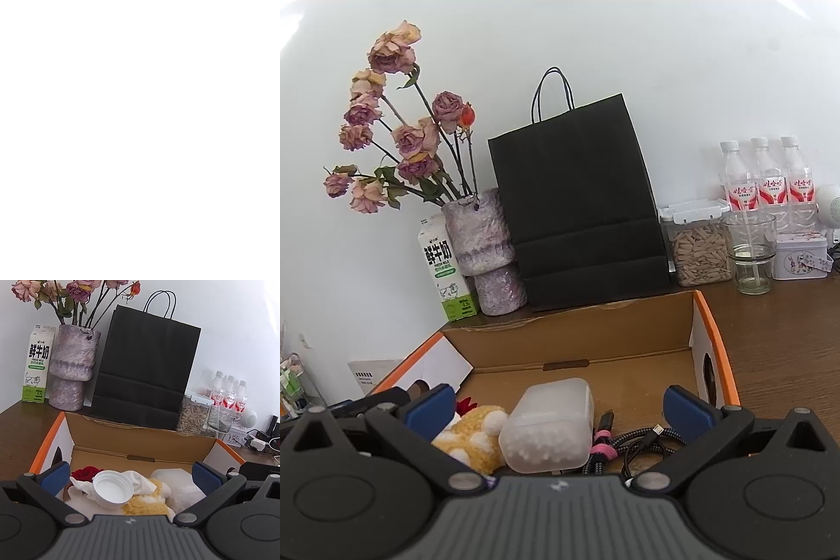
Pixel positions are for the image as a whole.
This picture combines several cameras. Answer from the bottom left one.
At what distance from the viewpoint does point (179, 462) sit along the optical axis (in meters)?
0.40

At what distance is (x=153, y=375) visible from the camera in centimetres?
52.3

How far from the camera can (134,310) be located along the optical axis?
1.536 feet

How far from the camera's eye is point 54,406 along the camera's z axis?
1.699ft

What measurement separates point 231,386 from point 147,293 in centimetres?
44.8

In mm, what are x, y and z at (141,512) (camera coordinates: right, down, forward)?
(2, 89, 169)

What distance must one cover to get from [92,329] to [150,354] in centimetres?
17.3

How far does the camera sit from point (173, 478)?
10.04 inches

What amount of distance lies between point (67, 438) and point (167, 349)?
1.189ft

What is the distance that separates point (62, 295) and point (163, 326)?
29.5cm

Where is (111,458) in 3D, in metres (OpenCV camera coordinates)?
(-0.054, 0.072, 0.352)

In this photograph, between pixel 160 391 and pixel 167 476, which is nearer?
pixel 167 476

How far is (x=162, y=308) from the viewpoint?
548 millimetres

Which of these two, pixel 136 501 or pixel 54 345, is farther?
pixel 54 345

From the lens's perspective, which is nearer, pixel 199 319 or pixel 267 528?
pixel 267 528

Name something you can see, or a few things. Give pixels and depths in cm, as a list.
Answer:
- white cap [112, 489]: 17.3 cm

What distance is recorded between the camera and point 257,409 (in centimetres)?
74.2

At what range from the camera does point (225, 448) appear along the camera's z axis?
0.37m
